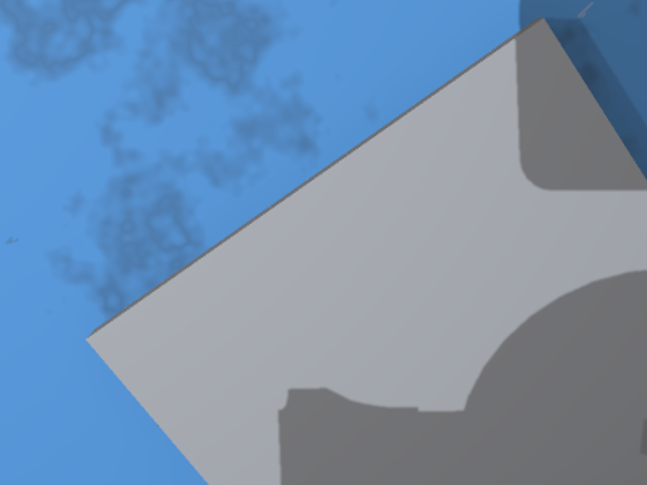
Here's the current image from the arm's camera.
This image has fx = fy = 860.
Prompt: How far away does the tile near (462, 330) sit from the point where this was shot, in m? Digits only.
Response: 0.169

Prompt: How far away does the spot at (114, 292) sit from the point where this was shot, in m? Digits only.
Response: 0.177

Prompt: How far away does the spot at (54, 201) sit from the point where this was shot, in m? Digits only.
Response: 0.173

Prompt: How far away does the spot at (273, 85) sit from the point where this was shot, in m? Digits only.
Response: 0.165

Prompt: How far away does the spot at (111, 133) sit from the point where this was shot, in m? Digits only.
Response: 0.169

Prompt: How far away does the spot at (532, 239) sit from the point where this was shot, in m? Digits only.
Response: 0.164

